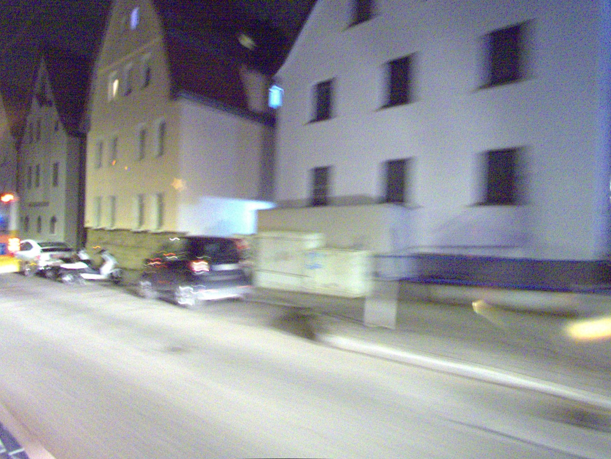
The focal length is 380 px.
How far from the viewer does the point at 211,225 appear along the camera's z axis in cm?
1603

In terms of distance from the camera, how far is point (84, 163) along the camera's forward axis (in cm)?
2322

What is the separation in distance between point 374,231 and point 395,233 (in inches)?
25.1

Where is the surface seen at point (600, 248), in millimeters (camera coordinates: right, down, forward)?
(6522, 399, 8778)

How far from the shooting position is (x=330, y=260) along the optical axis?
31.4 feet

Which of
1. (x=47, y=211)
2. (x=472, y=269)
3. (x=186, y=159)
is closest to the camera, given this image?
(x=472, y=269)

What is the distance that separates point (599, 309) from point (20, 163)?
38240 millimetres

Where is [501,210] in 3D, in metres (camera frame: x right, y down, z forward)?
(5.02, -0.48, 10.01)

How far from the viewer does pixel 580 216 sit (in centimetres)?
902

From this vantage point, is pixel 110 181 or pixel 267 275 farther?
pixel 110 181

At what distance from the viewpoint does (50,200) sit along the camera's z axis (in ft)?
79.0

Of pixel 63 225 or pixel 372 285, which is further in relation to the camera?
pixel 63 225

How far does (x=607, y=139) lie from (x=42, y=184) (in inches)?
1103

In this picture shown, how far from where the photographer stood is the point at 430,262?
11.1 metres

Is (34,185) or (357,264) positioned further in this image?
(34,185)

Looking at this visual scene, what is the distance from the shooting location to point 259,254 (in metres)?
11.1

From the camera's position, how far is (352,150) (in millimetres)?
12813

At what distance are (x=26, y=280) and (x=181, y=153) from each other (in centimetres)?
732

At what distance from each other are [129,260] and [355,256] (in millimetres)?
12442

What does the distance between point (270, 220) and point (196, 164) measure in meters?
4.88

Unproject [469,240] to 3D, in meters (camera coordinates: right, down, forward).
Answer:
(4.41, 0.28, 10.48)

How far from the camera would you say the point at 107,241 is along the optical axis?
61.8 feet

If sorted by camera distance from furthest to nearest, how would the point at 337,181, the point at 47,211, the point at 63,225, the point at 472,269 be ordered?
the point at 47,211 > the point at 63,225 > the point at 337,181 > the point at 472,269
